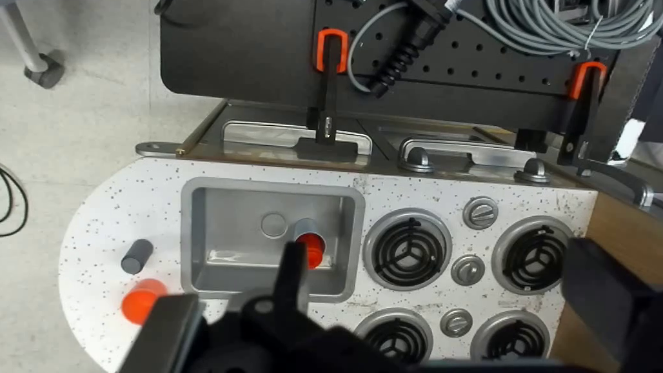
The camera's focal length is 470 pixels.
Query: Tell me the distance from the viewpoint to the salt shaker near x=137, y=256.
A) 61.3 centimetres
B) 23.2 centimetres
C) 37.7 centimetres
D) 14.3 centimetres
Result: A) 61.3 centimetres
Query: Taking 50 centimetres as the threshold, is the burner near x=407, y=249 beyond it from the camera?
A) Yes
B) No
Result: A) Yes
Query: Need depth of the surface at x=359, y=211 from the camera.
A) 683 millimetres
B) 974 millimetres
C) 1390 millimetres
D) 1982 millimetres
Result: A) 683 millimetres
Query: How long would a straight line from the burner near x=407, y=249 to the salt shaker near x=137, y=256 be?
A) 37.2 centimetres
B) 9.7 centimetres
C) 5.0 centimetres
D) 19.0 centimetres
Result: A) 37.2 centimetres
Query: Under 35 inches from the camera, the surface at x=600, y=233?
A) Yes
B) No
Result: A) Yes
